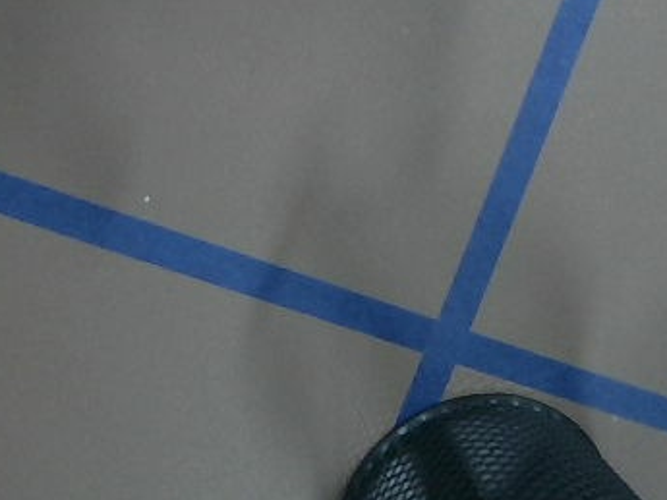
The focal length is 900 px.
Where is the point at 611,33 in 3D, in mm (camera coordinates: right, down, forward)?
(74, -58, 231)

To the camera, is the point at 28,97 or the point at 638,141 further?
the point at 638,141

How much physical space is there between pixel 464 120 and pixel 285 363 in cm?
7.9

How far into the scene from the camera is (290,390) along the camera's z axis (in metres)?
0.243

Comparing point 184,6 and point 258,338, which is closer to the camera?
point 184,6

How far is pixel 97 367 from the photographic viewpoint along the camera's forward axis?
234mm

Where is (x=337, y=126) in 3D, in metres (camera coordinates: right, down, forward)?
(0.001, -0.032, 0.227)

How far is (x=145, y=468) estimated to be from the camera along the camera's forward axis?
9.54 inches

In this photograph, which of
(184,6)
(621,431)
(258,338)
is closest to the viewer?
(184,6)

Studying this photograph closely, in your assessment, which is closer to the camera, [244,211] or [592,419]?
[244,211]

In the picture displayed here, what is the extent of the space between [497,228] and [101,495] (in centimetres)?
12.4

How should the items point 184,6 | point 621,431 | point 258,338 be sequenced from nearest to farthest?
point 184,6 < point 258,338 < point 621,431

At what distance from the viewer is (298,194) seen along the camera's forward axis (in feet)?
0.755

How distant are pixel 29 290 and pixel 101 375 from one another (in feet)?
0.091

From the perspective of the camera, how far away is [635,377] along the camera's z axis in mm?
255

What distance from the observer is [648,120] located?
237 mm

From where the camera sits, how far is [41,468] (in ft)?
0.783

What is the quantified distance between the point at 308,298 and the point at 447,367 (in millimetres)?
44

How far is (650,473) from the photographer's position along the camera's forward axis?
26.3cm

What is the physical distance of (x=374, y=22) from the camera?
0.729 feet

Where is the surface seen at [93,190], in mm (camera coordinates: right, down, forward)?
(-58, -15, 224)

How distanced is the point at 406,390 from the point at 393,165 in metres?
0.062

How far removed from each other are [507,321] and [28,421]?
4.97 inches
